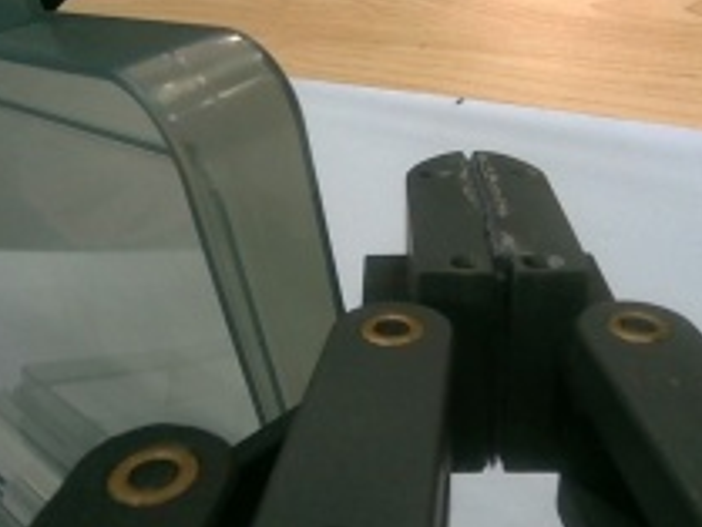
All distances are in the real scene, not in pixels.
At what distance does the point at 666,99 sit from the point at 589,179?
6.0 cm

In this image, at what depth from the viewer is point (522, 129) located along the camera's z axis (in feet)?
0.822

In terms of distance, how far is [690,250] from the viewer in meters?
0.198

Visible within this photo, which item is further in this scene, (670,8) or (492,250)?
(670,8)

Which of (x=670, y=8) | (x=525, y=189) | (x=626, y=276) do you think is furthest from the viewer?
(x=670, y=8)

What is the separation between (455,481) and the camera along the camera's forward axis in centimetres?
19.4

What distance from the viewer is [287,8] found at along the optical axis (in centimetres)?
40.2

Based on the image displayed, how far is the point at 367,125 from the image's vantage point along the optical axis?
11.30 inches

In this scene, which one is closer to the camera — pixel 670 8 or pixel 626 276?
pixel 626 276

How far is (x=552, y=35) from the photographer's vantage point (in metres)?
0.300

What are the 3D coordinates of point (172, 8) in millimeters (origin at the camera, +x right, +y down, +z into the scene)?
(-110, -160, 462)

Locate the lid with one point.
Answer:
(45, 203)

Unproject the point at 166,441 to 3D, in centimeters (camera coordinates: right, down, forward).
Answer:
(-1.5, 1.5, 6.3)

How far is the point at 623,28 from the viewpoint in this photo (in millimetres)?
284

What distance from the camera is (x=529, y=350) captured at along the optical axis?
0.270 feet

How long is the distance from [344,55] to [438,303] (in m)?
0.295

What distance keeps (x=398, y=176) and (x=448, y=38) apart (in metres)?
0.099

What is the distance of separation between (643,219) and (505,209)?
132 millimetres
